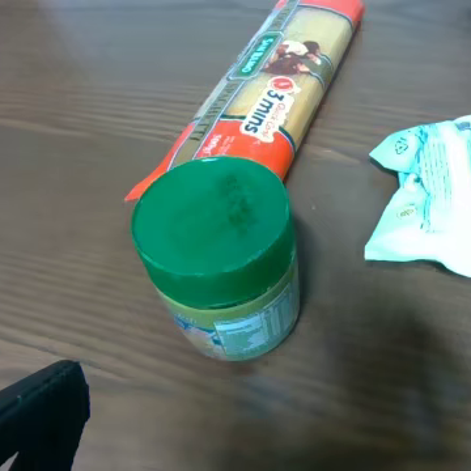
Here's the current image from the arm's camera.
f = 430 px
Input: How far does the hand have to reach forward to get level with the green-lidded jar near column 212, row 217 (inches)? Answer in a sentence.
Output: The along-axis distance from the fingertips to the green-lidded jar near column 212, row 217 works out to 3.4 in.
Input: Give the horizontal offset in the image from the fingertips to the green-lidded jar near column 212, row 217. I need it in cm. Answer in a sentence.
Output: The horizontal offset in the image from the tool tip to the green-lidded jar near column 212, row 217 is 3.1 cm to the left.
